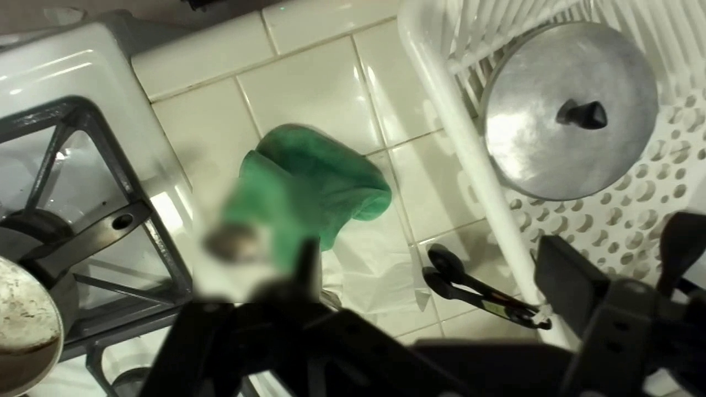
How wide must the gripper open to fit around the round silver lid? -> 15.0cm
Depth reading at the round silver lid? -> 34.3cm
